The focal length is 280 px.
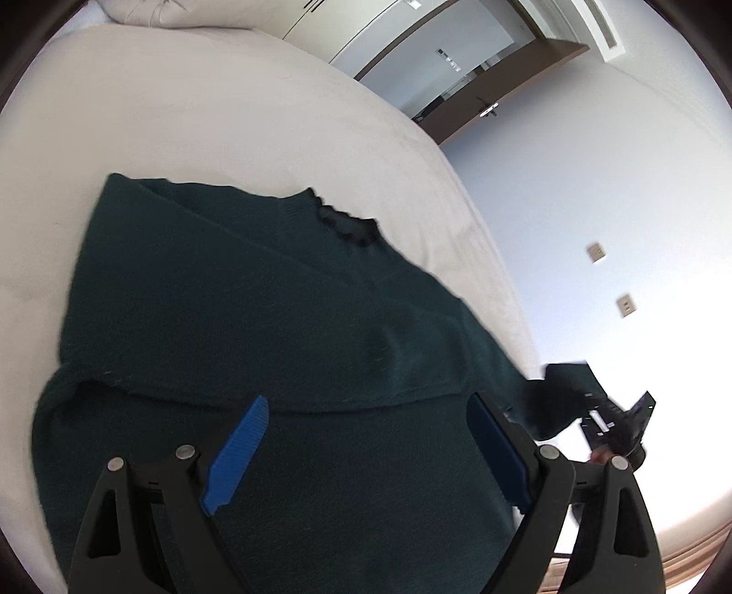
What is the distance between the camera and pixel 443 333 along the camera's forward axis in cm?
32.8

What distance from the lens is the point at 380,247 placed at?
337 millimetres

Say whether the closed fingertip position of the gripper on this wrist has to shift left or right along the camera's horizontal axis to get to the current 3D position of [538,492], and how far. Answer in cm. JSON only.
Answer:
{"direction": "right", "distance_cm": 4.7}

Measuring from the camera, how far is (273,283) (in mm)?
202

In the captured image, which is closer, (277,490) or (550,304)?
(277,490)

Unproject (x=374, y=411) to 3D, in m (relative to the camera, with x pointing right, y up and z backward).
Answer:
(0.007, -0.078, -0.216)

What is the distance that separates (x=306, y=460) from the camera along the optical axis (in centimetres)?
16.0

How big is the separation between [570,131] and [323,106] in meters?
1.73

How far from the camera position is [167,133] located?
0.20m

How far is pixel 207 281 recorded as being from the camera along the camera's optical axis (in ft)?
0.55

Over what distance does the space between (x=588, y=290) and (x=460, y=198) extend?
2.947 ft

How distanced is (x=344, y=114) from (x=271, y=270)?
1.868ft

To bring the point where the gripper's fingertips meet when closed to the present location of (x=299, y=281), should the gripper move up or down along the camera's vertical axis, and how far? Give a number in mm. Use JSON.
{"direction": "up", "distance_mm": 62}

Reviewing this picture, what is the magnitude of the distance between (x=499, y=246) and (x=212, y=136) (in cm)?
162.0

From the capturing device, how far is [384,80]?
2.29 metres

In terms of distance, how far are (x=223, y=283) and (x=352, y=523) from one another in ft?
0.62

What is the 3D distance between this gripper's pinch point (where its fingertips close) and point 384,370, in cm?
11.0

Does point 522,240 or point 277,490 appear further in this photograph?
point 522,240

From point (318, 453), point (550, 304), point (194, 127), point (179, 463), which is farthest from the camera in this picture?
point (550, 304)

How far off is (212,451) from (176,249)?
15.1 centimetres

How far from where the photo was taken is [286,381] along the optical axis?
0.580 ft

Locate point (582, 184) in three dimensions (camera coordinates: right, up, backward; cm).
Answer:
(124.4, 75.2, -111.2)

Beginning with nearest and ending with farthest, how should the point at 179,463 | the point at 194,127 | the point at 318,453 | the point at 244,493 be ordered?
the point at 179,463 < the point at 244,493 < the point at 318,453 < the point at 194,127

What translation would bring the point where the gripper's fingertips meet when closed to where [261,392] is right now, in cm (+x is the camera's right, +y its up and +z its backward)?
(-6.6, -1.4, -3.1)

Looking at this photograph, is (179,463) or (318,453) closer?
(179,463)

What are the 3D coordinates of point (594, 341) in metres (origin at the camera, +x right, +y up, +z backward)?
(1.109, -0.130, -1.022)

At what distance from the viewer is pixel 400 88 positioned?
8.160 feet
